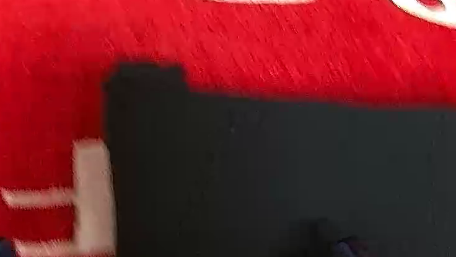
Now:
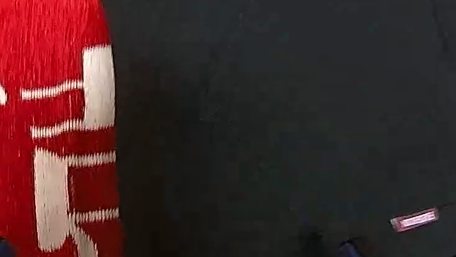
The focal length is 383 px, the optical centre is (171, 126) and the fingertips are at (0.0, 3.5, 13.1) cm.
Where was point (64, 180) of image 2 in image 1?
out of view
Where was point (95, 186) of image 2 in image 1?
out of view
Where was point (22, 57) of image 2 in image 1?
[5, 142]
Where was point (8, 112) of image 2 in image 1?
out of view
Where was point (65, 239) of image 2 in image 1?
out of view
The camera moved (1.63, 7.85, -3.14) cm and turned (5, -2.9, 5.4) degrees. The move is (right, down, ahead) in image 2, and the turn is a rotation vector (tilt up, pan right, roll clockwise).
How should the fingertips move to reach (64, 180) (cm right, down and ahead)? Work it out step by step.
Match in image 1: out of view, so can't triangulate
Depth ~ 18.7 cm
Right of the camera ~ -5.4 cm
Down from the camera ~ 2.7 cm
From the fingertips = (right, down, depth) - fingertips = (-5.4, 2.7, 18.7) - (0.0, 3.5, 13.1) = (-5.4, -0.8, 5.6) cm
Would closing now pinch that exact spot? no
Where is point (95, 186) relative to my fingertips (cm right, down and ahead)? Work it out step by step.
Match in image 1: out of view, so can't triangulate
Depth ~ 18.6 cm
Right of the camera = (x - centre x) * depth / focal length = (95 - 171) * 18.6 / 383 = -3.7 cm
Down from the camera = (y - centre y) * depth / focal length = (186 - 126) * 18.6 / 383 = 2.9 cm
From the fingertips = (right, down, depth) - fingertips = (-3.7, 2.9, 18.6) - (0.0, 3.5, 13.1) = (-3.7, -0.6, 5.5) cm
Would closing now pinch that exact spot? no
